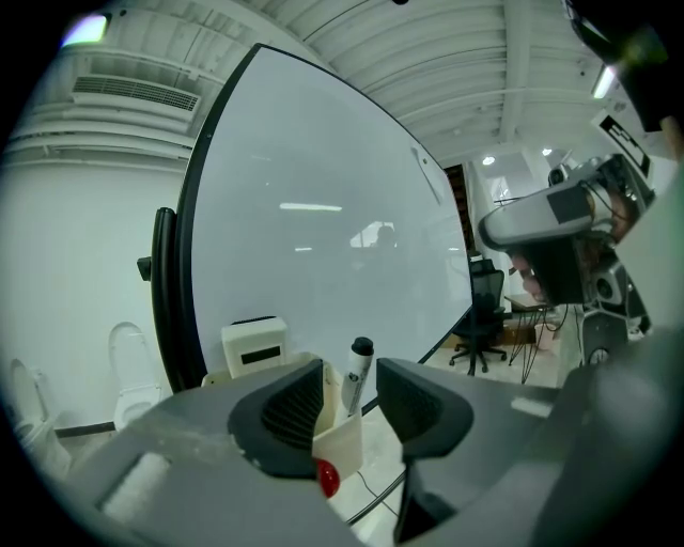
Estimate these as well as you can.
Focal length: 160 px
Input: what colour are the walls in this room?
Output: white
Input: What's the distance to the point at (460, 200) from the camera position? A rough figure will do.
Output: about 97 in
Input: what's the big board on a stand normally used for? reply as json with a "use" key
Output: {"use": "writing and drawing on with dry-erase markers"}
Input: Work out how far the black-capped marker located at (355, 373) is from the point at (417, 261). A rough figure will do.
Output: about 15 in
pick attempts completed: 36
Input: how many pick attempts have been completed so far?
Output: 36 pick attempts
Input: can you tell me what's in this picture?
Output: a fisheye view from a robot gripper facing a blank whiteboard, with a marker in a cream holder between its dark fingers, an office chair to the right and toilets off to the left.
